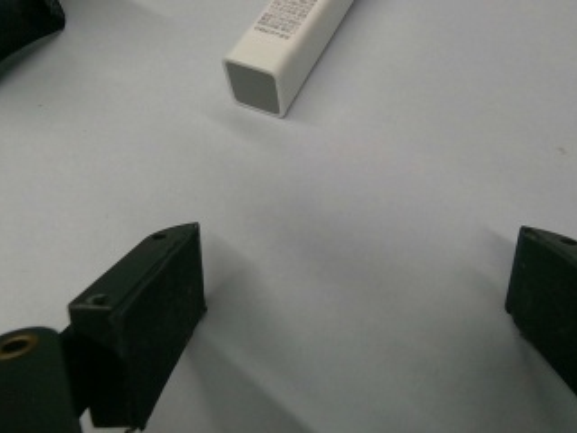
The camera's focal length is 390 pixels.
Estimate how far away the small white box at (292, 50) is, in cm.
12.6
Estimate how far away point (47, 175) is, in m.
0.12
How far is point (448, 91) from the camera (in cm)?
13.6
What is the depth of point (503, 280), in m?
0.10
